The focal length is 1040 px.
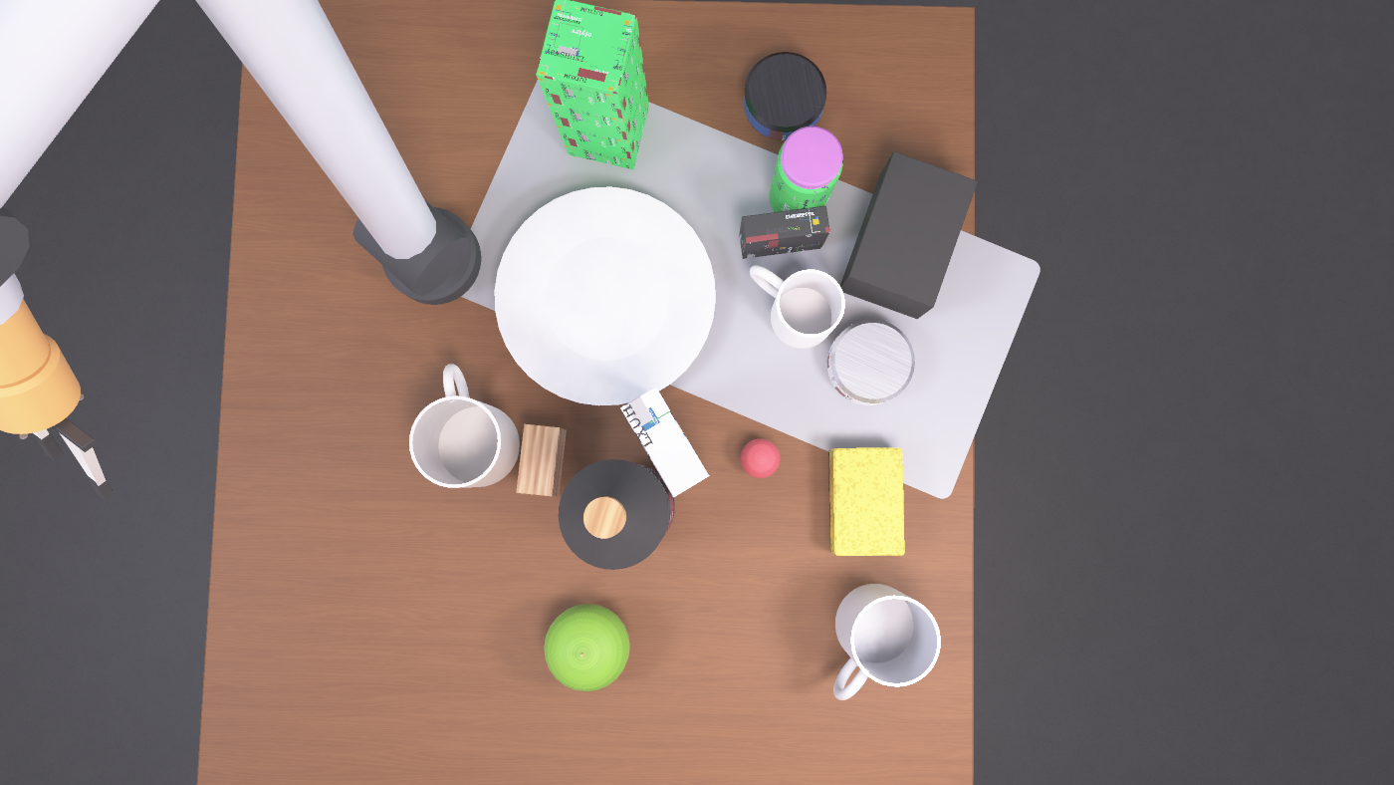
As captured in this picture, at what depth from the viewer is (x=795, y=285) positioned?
1.059m

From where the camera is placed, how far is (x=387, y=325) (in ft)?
3.554

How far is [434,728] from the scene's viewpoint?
1.049 m

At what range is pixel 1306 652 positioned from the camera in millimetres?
1924

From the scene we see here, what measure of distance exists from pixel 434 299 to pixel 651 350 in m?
0.225

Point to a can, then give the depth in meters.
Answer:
(870, 362), 1.042 meters

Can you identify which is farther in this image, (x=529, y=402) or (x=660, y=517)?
(x=529, y=402)

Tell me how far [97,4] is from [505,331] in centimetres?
59.3

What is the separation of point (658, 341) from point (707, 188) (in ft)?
0.557

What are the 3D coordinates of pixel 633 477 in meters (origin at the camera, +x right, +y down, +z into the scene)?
(-0.050, 0.067, 0.819)

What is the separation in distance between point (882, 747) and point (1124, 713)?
1082 mm

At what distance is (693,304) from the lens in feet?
3.506

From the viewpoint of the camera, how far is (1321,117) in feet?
6.592

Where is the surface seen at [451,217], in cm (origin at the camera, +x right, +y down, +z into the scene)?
(-24.9, -17.7, 105.6)

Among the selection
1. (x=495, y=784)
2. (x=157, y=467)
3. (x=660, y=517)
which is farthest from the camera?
(x=157, y=467)

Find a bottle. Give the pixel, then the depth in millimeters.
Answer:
(615,513), 757 millimeters

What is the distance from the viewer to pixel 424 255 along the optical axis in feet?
3.149

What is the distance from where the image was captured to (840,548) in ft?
3.352

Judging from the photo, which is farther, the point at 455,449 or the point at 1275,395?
the point at 1275,395
